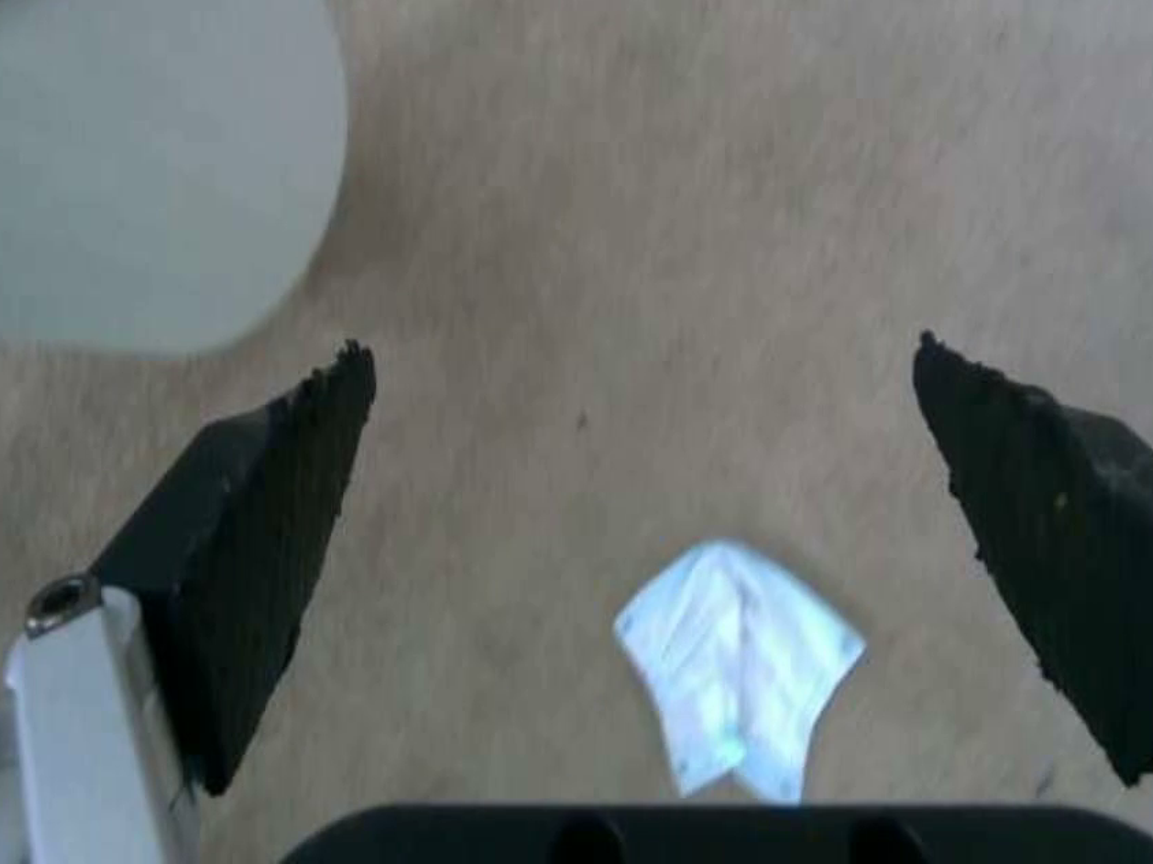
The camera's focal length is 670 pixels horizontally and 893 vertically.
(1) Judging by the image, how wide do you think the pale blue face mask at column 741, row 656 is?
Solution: The physical width of the pale blue face mask at column 741, row 656 comes out to 0.120 metres.
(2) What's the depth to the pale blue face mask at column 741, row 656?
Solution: The depth of the pale blue face mask at column 741, row 656 is 0.384 metres.
